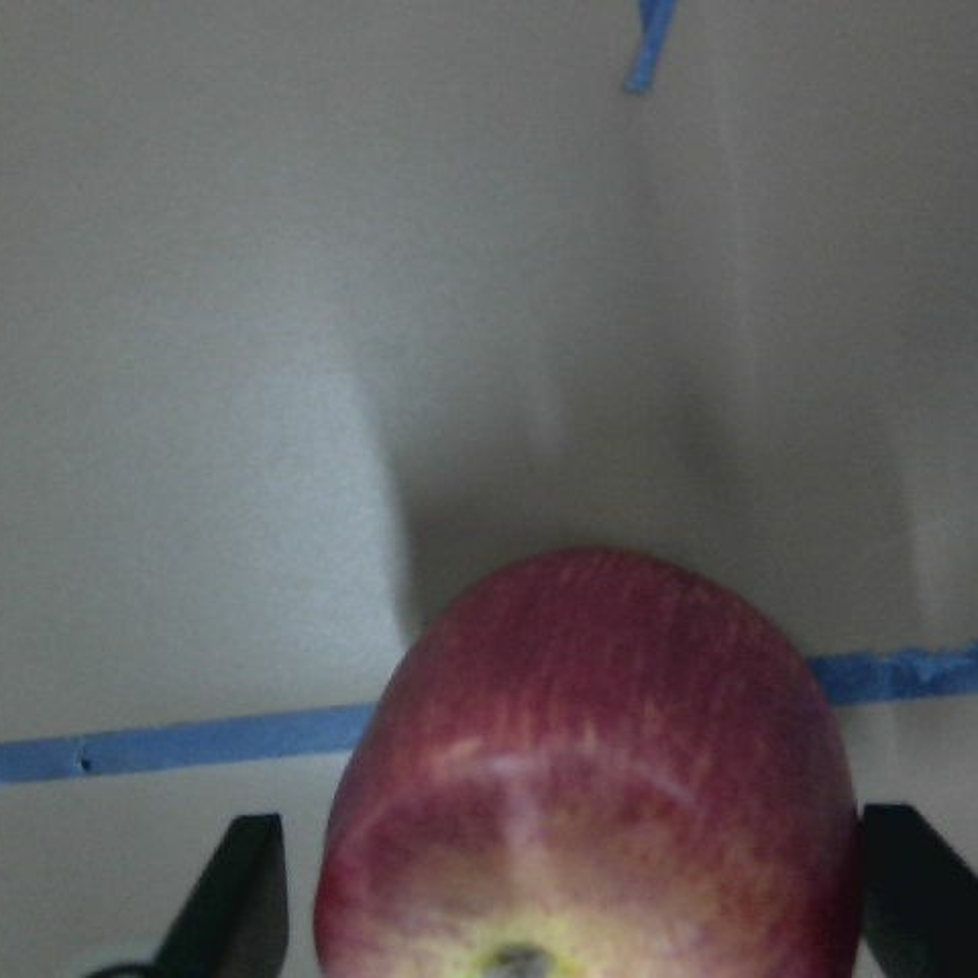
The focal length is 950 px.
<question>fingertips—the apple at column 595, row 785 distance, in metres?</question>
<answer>Around 0.058 m, I'd say.</answer>
